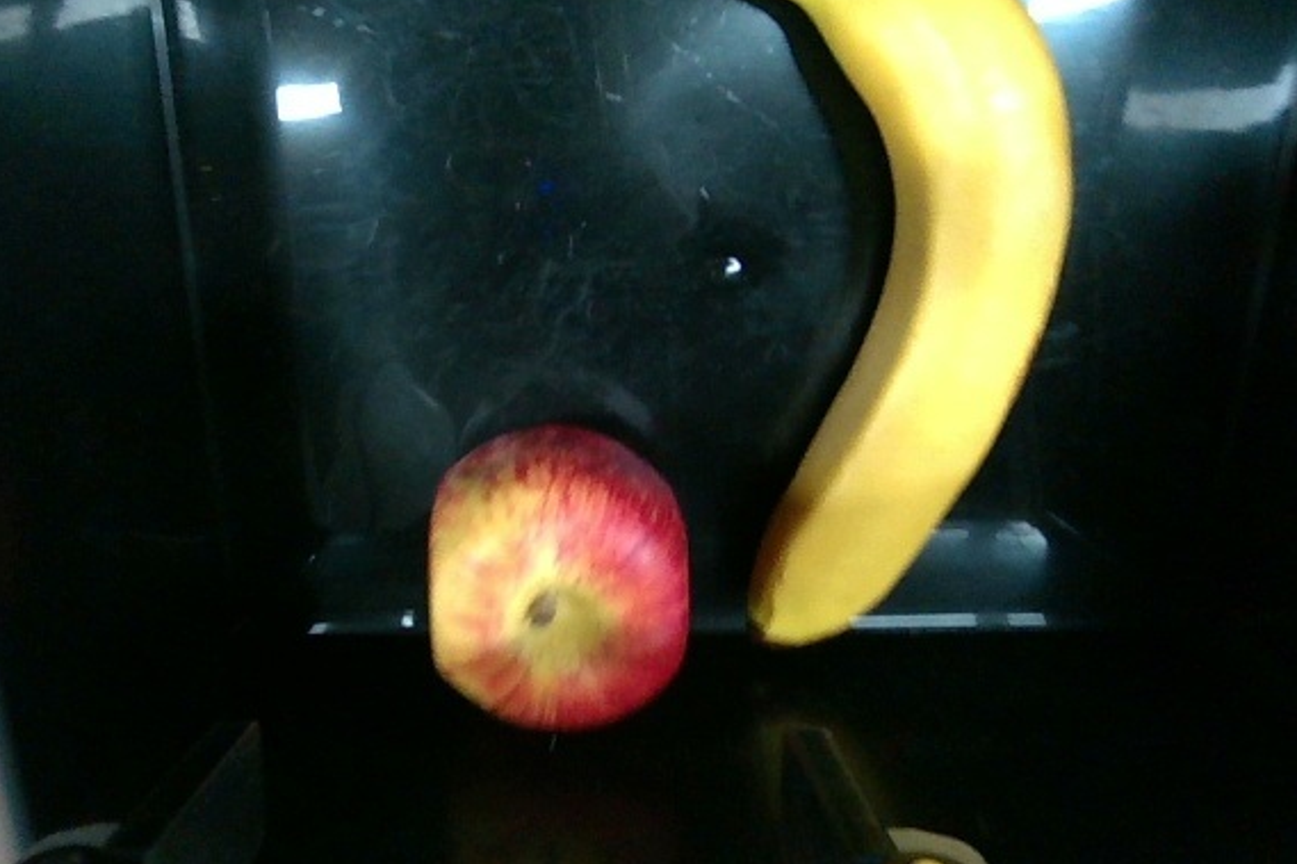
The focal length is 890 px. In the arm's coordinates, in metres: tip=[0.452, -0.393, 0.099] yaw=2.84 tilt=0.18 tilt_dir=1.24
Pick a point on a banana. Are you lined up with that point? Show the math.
Banana: pixel (922, 21)
Where the gripper would land: (532, 667)
Gap right in the picture ≈ 0.088 m
Gap up in the picture ≈ 0.141 m
Picture right, in the arm's axes = (cos(yaw), sin(yaw)) = (cos(2.84), sin(2.84)) = (-0.955, 0.297)
Picture up, in the arm's axes = (-sin(yaw), cos(yaw)) = (-0.297, -0.955)
Move = gap right · picture right + gap up · picture up = 0.088 · (-0.955, 0.297) + 0.141 · (-0.297, -0.955) = (-0.126, -0.109) m
New position = tip + move = (0.452, -0.393) + (-0.126, -0.109) = (0.326, -0.502) m
Length of the move = √((-0.126)² + (-0.109)²) = 0.167 m
Lined up (within 0.02 m)? 0.167 ≥ 0.02, so no
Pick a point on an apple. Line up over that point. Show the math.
Apple: pixel (557, 532)
Where the gripper would land: (532, 667)
Gap right in the picture ≈ 0.006 m
Gap up in the picture ≈ 0.032 m
Picture right, in the arm's axes = (cos(yaw), sin(yaw)) = (cos(2.84), sin(2.84)) = (-0.955, 0.297)
Picture up, in the arm's axes = (-sin(yaw), cos(yaw)) = (-0.297, -0.955)
Move = gap right · picture right + gap up · picture up = 0.006 · (-0.955, 0.297) + 0.032 · (-0.297, -0.955) = (-0.015, -0.029) m
New position = tip + move = (0.452, -0.393) + (-0.015, -0.029) = (0.437, -0.422) m
Length of the move = √((-0.015)² + (-0.029)²) = 0.033 m
Lined up before moving (within 0.02 m)? 0.033 ≥ 0.02, so no
